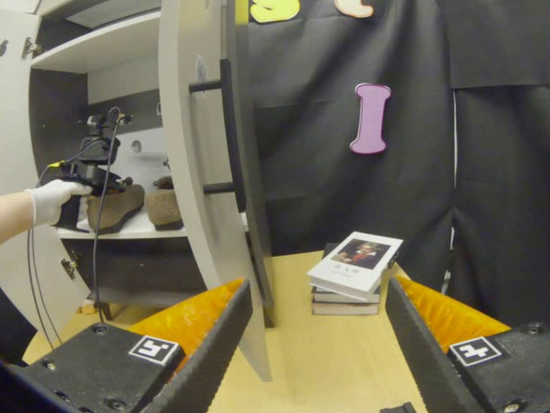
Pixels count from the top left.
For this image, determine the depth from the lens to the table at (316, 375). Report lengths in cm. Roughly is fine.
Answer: About 45 centimetres
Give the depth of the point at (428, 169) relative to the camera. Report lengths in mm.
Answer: About 950 millimetres
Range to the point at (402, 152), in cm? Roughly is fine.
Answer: About 94 centimetres
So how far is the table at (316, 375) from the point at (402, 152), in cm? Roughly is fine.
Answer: About 90 centimetres
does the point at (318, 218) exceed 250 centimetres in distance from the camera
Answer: No
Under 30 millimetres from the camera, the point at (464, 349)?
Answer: No
